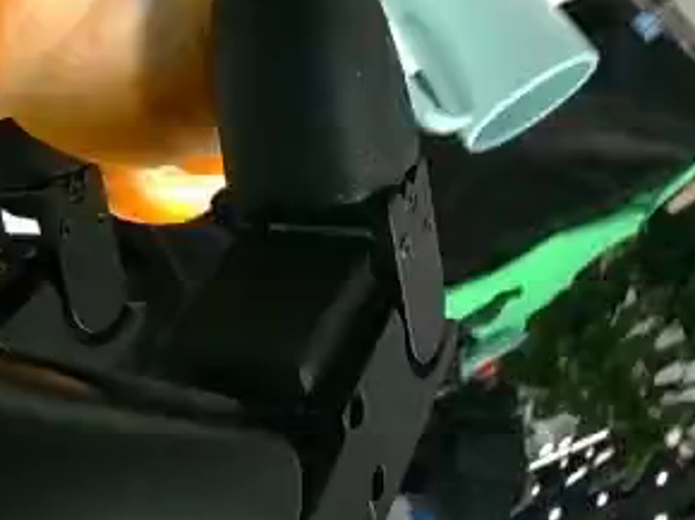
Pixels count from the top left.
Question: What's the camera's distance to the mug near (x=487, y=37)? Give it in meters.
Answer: I'd estimate 0.445 m.

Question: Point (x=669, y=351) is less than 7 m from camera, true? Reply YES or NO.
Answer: YES.

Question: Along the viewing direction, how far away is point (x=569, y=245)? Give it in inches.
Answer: Depth: 43.9 in.

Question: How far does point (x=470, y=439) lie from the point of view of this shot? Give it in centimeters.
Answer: The camera is 366.3 cm from point (x=470, y=439).

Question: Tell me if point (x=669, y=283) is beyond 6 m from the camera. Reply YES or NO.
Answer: NO.

